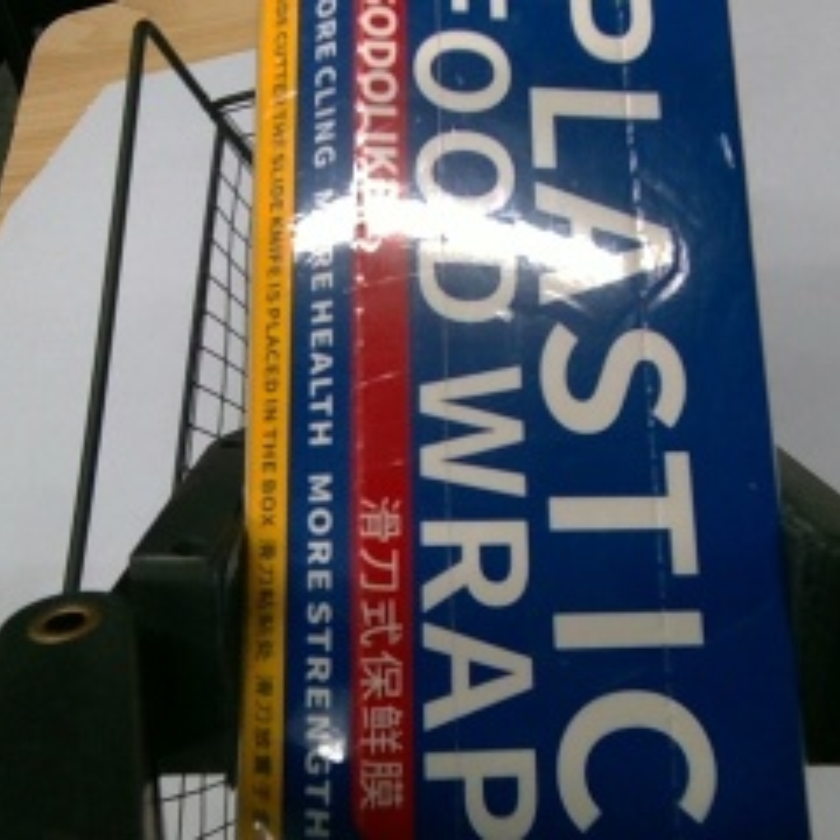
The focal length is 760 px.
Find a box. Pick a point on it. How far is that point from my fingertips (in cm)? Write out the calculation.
Where the fingertips would meet: pixel (478, 464), depth ≈ 11.2 cm
Box: pixel (554, 435), depth ≈ 6.6 cm
Forward = object depth − fingertip depth = 6.6 − 11.2 = -4.6 cm
Right of the fingertips ≈ 0.3 cm
Down from the fingertips ≈ -0.5 cm
Distance = √(forward² + right² + down²) = √((-4.6)² + 0.3² + (-0.5)²) = 4.6 cm
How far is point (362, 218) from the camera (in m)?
0.071
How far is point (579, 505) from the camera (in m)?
0.065
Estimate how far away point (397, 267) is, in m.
0.070
